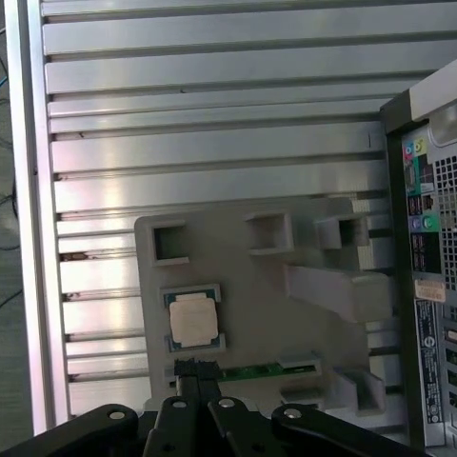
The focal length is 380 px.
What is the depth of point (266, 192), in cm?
37.6
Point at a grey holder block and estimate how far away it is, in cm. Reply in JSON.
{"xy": [357, 295], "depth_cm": 23.0}
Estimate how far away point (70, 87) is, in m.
0.37
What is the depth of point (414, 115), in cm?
32.0
